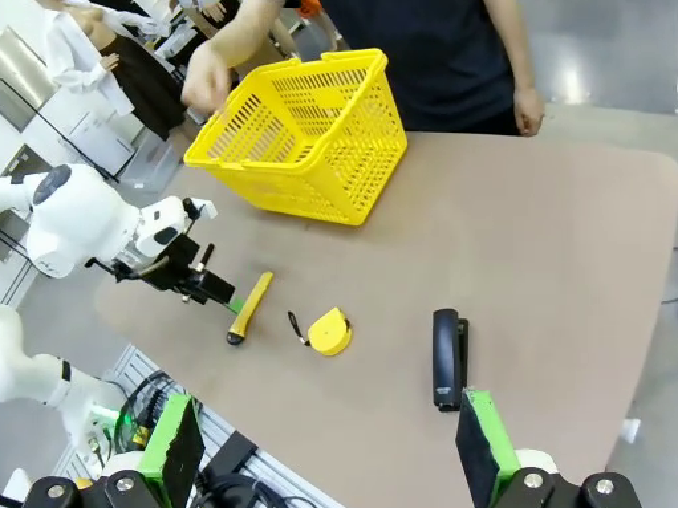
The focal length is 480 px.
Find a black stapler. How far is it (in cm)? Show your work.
Pixel: (447, 356)
Edge pixels: (450, 309), (450, 411)
Span in pixels = 411 - 309 = 102 px
Real span ≈ 11.9 cm
Depth = focal length × real span / span in pixels = 480 × 11.9 / 102 = 56.0 cm
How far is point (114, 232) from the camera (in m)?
0.585
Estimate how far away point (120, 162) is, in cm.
413.9
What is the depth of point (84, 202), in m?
0.547
